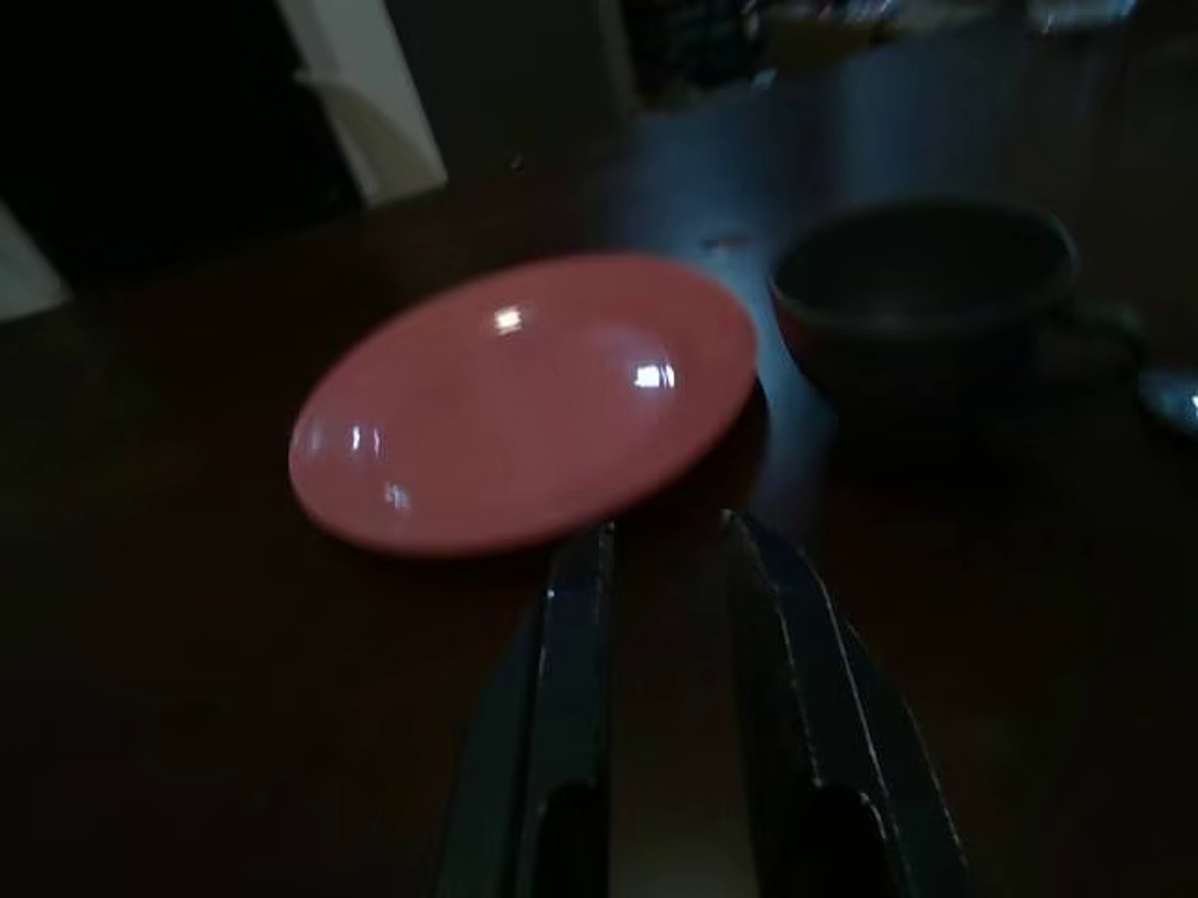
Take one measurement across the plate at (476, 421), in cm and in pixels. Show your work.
True span ≈ 19.9 cm
Opposite edges: (292, 483), (754, 329)
Span in pixels = √((754 − 292)² + (483 − 329)²) = 487 px
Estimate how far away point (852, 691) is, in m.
0.072
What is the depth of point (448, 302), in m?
0.419
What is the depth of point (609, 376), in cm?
34.6
